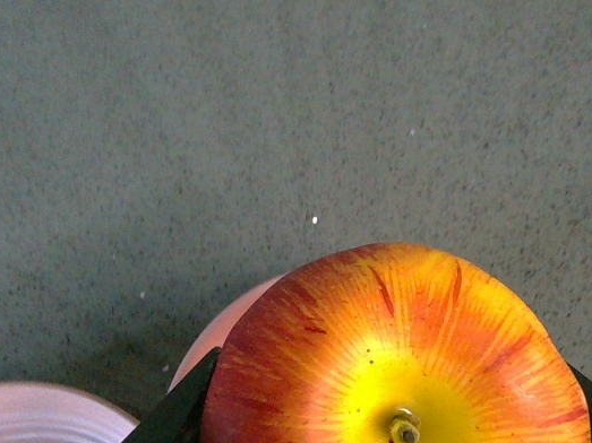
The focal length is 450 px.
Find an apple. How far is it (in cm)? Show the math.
Location: (389, 388)
Opposite edges: (211, 383), (576, 383)
Size in the image = 576 - 211 = 365 px
True size ≈ 5.8 cm
Distance from the camera = focal length × true size / size in the image = 450 × 5.8 / 365 = 7.2 cm
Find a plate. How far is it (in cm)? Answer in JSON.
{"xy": [40, 436], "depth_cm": 20.0}
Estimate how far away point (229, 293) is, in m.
0.24
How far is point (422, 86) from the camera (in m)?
0.31
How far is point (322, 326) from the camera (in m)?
0.07
